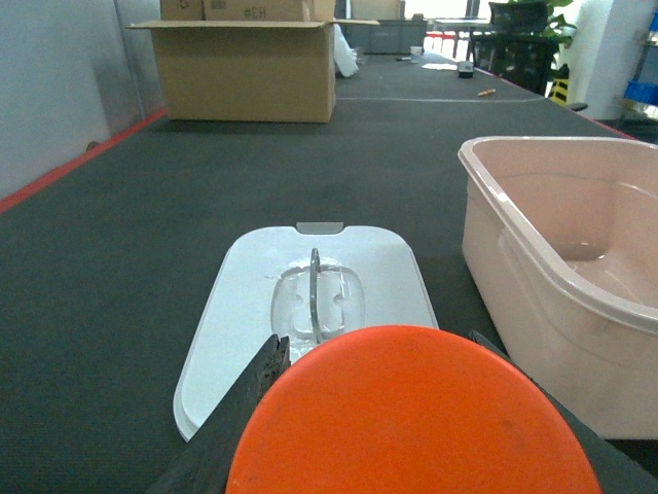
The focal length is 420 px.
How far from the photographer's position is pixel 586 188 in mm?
495

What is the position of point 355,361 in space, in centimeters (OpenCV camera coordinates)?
(0.3, 1.7, 6.6)

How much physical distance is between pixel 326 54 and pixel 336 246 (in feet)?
2.41

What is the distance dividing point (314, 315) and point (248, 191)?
38.9cm

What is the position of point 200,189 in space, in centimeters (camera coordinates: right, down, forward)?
(-24.7, -12.1, 74.4)

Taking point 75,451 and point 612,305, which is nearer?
point 612,305

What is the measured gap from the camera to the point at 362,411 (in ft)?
0.20

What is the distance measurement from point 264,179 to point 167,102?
0.57 m

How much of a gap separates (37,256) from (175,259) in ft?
0.61

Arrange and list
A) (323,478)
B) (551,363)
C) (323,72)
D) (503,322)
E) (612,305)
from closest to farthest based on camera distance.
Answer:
(323,478), (612,305), (551,363), (503,322), (323,72)

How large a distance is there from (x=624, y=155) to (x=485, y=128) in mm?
695

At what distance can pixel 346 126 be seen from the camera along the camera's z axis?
3.734 ft

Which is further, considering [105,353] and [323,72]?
[323,72]

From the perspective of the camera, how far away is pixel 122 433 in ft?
1.05

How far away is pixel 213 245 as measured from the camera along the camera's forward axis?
0.57m

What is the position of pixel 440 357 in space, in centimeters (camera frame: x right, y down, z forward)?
(1.6, 1.6, 6.6)

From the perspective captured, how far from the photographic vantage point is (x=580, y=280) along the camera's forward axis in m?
0.24

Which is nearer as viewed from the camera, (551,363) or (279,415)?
(279,415)

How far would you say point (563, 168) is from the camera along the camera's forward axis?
48.7 centimetres

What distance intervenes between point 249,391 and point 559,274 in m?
0.22

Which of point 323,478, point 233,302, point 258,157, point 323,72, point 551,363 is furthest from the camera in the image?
point 323,72

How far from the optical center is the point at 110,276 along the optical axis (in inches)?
19.83

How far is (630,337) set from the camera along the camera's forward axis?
229 millimetres
